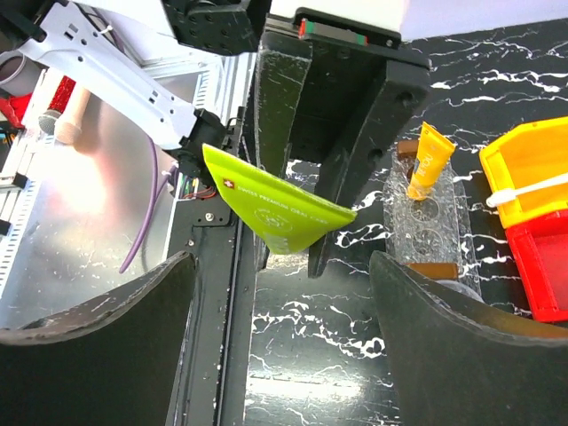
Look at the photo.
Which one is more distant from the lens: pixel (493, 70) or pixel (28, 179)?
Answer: pixel (28, 179)
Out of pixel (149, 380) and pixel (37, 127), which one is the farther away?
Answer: pixel (37, 127)
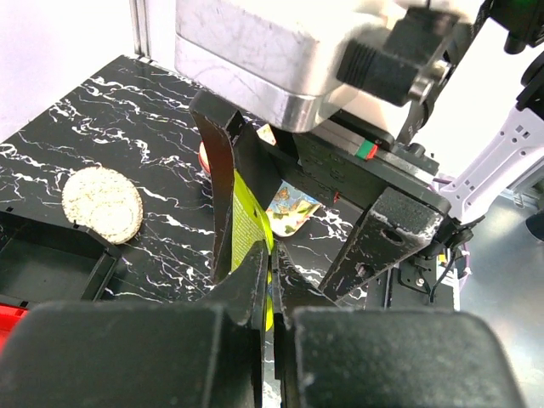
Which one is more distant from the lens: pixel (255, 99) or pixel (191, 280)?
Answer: pixel (191, 280)
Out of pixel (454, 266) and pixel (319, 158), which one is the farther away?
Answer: pixel (454, 266)
